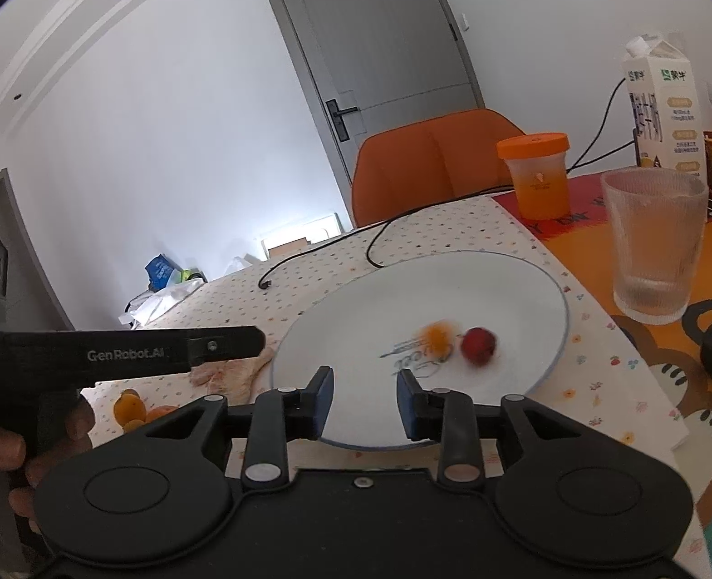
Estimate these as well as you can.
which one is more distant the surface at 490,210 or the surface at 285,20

the surface at 285,20

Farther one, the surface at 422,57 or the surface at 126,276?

the surface at 126,276

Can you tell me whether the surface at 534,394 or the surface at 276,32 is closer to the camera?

the surface at 534,394

